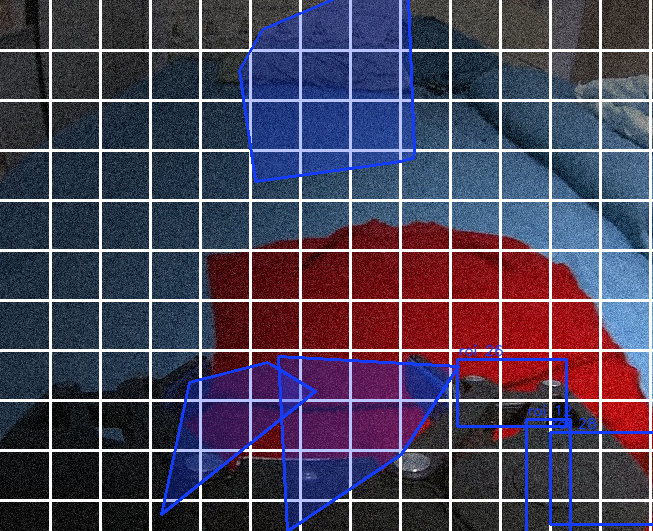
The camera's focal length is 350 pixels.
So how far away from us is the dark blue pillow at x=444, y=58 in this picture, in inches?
45.2

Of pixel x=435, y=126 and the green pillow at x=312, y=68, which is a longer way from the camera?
green pillow at x=312, y=68

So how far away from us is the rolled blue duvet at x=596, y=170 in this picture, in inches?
21.2

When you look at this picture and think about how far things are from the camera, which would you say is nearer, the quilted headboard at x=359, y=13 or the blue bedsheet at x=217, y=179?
blue bedsheet

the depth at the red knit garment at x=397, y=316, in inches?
11.7

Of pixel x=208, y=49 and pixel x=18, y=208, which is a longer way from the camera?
pixel x=208, y=49

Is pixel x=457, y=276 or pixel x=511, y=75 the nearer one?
pixel x=457, y=276

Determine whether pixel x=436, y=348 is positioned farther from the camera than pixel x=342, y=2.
Nope.

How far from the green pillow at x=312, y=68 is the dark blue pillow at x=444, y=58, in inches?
22.5

